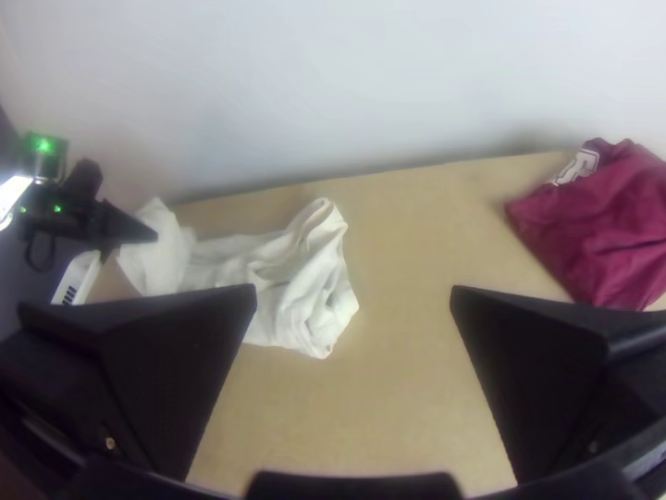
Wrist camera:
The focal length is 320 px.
Out of pixel <268, 212> and pixel <286, 270>, closest to the camera is pixel <286, 270>.
In camera coordinates, pixel <499, 190> has a depth of 382 millimeters.
Between pixel <493, 76> and pixel <499, 190>, the distance is 208 millimeters.
Weighing pixel <363, 31> against pixel <314, 97> for camera distance, the nearer is pixel <363, 31>.
Seen from the camera, pixel <493, 76> lies at a depth of 414 millimeters.
